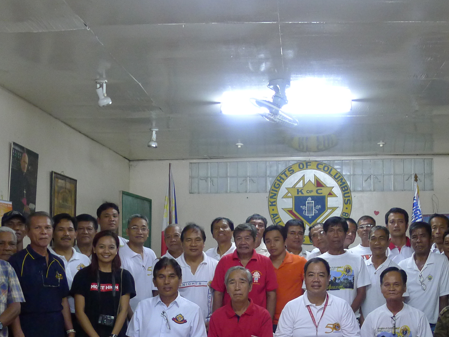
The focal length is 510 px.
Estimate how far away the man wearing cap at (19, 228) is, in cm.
420.7
